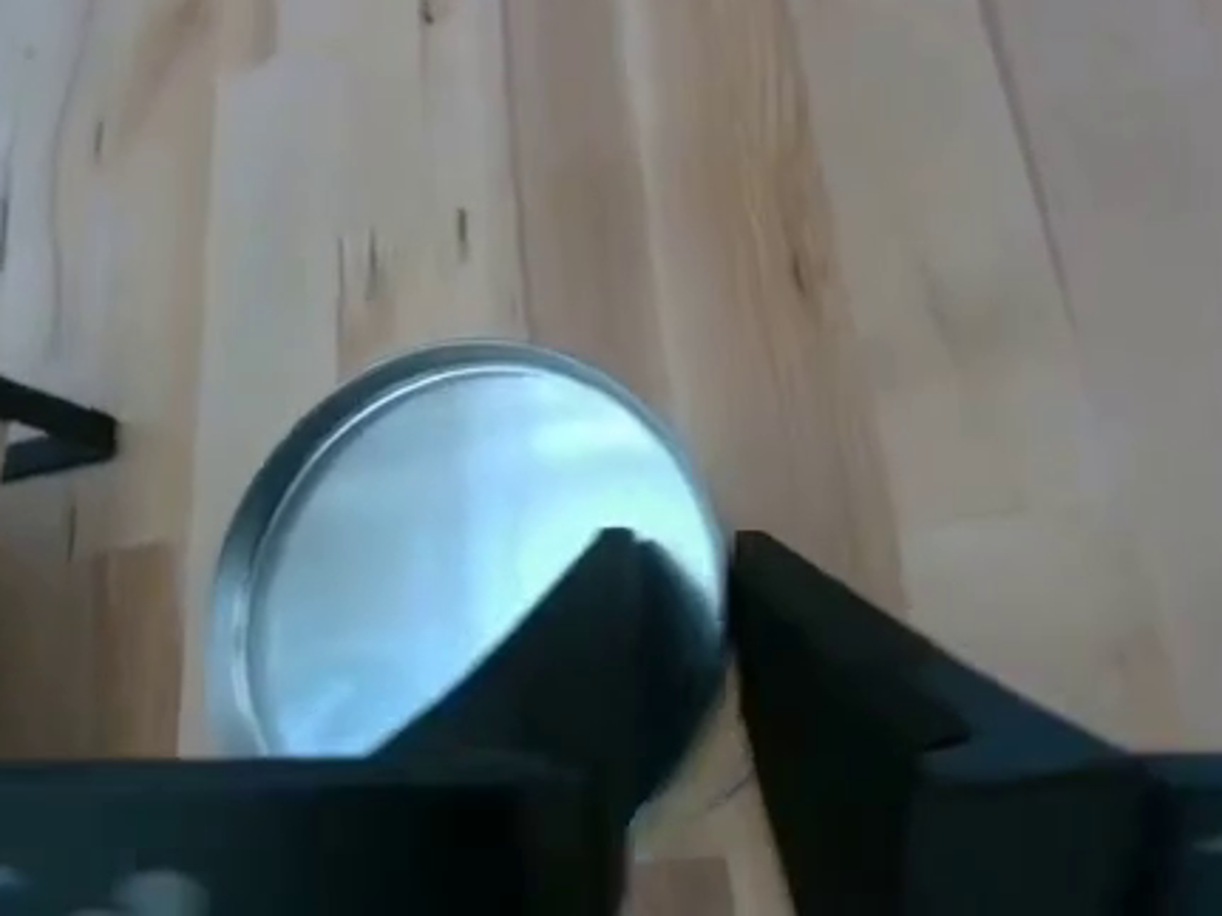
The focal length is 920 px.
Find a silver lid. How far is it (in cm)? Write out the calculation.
Position in the image: (440, 489)
Edge pixels: (213, 582), (705, 497)
Size in pixels = sqrt((705 - 213)^2 + (582 - 497)^2) = 499 px
Actual size: about 6.5 cm
Depth = focal length * actual size / size in pixels = 920 * 6.5 / 499 = 12.0 cm
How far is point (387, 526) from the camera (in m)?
0.117
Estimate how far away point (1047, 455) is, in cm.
18.9
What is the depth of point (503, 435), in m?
0.115
